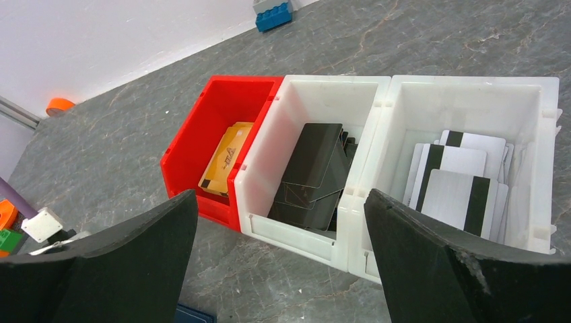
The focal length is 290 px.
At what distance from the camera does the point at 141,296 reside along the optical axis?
90mm

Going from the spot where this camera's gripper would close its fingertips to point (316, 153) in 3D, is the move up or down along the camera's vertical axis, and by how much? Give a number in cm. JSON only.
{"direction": "up", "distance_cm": 2.8}

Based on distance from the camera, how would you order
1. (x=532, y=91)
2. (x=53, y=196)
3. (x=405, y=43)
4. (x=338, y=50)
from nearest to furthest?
(x=532, y=91) → (x=405, y=43) → (x=338, y=50) → (x=53, y=196)

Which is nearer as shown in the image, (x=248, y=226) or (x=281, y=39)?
(x=248, y=226)

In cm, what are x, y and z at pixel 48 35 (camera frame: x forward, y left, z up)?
(59.6, 48.6, 26.3)

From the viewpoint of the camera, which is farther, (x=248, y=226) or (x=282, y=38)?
(x=282, y=38)

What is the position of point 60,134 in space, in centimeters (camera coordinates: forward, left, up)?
(68.1, 52.9, 6.7)

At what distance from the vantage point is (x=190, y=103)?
526 mm

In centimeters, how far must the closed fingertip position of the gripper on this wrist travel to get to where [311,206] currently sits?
16.4

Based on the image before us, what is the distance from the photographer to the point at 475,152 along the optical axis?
0.269 m

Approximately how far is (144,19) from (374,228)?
2.057 ft

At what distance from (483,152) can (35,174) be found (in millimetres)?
818

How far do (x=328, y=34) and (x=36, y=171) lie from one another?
685 mm

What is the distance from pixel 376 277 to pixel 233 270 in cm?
16.4

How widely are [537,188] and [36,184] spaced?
807mm

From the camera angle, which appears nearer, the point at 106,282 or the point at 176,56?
the point at 106,282

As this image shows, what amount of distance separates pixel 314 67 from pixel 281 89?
138 millimetres

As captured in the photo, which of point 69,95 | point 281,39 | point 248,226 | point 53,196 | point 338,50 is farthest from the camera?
point 69,95

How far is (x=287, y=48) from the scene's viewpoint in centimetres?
49.2

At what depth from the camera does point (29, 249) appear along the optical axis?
50.5cm

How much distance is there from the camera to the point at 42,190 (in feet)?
1.925

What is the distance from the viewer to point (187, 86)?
1.828 feet

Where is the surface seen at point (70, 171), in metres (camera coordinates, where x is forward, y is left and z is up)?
(0.581, 0.430, -0.018)

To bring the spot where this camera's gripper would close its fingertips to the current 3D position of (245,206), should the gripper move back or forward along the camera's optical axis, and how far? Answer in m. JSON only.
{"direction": "forward", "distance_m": 0.147}

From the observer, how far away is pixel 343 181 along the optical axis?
303 mm

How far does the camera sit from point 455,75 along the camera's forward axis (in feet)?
1.114

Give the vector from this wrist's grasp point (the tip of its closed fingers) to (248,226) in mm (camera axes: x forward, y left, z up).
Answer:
(154, 35, -50)
